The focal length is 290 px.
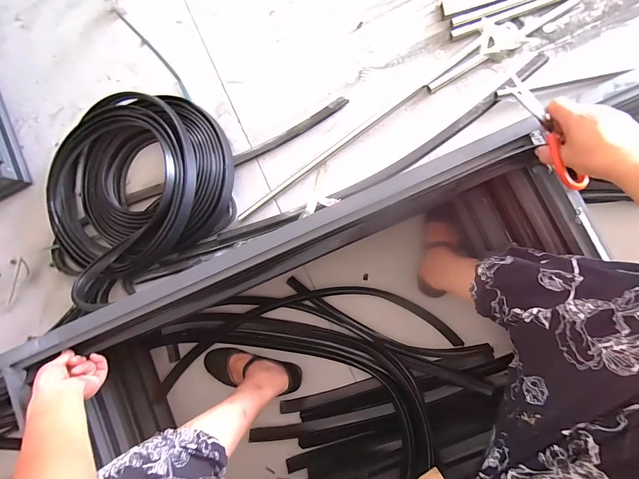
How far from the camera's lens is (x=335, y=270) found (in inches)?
30.57

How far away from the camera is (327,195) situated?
76.0 cm

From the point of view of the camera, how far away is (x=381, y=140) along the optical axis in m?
0.762

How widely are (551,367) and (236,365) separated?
2.011 ft

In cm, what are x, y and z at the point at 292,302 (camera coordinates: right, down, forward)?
(-6.9, 16.3, 74.1)

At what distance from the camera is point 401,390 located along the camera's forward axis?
675 millimetres

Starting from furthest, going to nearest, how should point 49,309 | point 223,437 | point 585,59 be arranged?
point 49,309, point 585,59, point 223,437

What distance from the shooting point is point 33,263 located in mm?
846

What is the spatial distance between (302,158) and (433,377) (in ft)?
2.141

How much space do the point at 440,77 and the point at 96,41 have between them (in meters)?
0.990

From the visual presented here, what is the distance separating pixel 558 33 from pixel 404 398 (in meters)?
1.017

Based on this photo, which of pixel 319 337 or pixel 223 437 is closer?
pixel 223 437

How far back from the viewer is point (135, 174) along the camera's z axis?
0.835 m

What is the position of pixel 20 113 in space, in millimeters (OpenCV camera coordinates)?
(-893, -376, 857)

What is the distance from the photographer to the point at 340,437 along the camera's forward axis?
74.7 centimetres

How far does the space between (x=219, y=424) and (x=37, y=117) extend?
1.027 m

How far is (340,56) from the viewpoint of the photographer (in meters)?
0.802

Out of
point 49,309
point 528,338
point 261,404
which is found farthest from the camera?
point 49,309

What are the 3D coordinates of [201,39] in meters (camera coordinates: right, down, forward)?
(-0.339, -0.573, 0.825)

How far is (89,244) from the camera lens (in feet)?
2.622

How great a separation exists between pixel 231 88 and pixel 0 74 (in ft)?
2.315

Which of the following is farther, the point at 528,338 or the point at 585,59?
the point at 585,59

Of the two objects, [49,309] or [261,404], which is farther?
[49,309]
